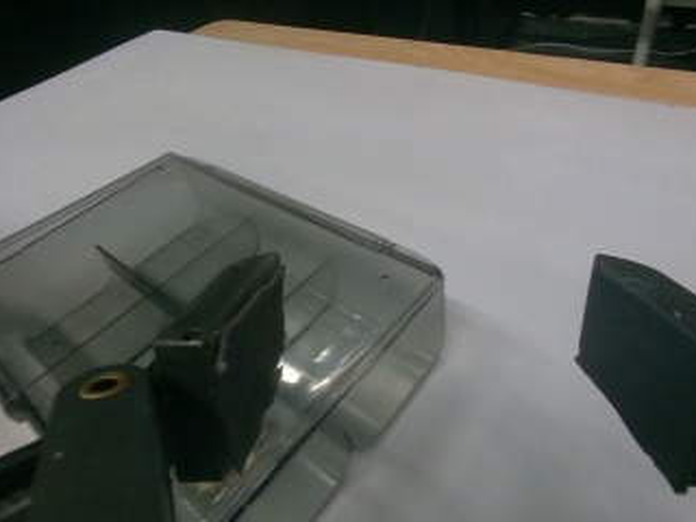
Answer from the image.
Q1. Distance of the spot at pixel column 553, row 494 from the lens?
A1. 15.4 cm

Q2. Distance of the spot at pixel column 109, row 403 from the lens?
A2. 6.5 cm

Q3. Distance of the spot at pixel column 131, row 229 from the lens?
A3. 27.2 cm

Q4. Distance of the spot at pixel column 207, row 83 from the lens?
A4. 46.5 cm

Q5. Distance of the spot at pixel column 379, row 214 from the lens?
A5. 27.6 cm

